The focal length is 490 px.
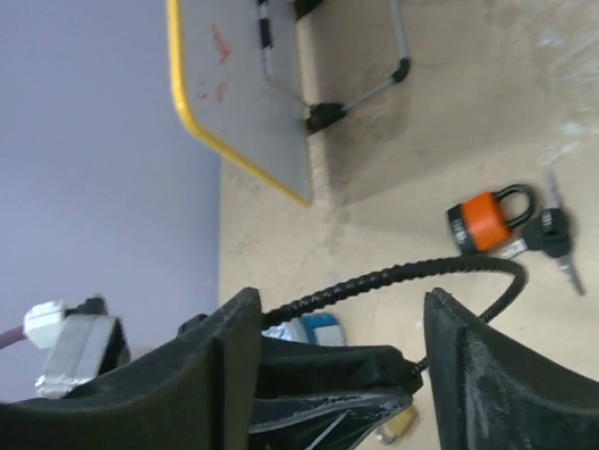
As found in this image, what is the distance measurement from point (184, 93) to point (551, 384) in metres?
0.268

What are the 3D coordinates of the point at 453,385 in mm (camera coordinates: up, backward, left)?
(-37, -110, -36)

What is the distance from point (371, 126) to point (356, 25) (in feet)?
0.381

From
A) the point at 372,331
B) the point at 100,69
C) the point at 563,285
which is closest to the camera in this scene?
the point at 563,285

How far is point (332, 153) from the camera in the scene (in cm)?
56.7

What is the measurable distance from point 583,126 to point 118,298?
24.94 inches

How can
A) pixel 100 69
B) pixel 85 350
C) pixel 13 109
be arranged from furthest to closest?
pixel 100 69
pixel 13 109
pixel 85 350

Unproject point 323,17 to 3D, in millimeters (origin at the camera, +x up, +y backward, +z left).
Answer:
(242, -587, -30)

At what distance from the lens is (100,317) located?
23.8 centimetres

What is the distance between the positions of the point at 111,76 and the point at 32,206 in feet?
0.696

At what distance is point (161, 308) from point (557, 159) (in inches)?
23.85

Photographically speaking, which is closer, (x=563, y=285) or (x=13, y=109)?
(x=563, y=285)

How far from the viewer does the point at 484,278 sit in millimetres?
399

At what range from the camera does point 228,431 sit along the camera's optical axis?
11.0 centimetres

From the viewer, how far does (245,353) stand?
12.6cm

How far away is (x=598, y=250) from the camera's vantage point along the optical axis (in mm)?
327

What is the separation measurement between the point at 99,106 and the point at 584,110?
626mm

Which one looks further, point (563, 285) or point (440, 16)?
point (440, 16)

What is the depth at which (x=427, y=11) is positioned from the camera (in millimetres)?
462

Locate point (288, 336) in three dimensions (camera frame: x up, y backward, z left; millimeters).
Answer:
(-116, -508, 10)

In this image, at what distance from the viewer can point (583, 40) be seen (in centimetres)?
34.1

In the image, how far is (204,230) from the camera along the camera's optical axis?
2.662ft

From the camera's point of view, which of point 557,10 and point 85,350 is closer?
point 85,350
